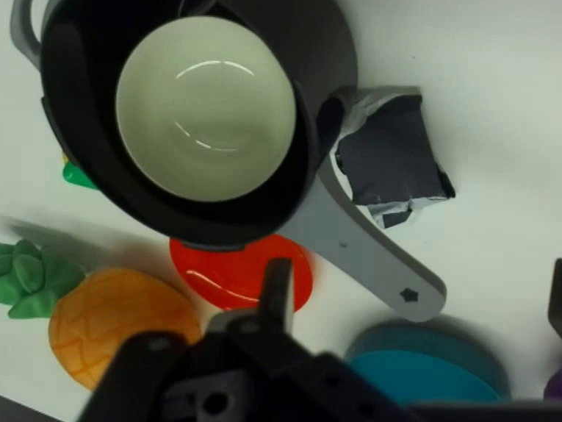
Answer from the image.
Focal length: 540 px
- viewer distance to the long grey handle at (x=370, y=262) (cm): 21.4
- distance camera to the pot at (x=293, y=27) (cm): 19.2
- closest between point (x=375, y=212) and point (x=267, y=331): point (x=267, y=331)
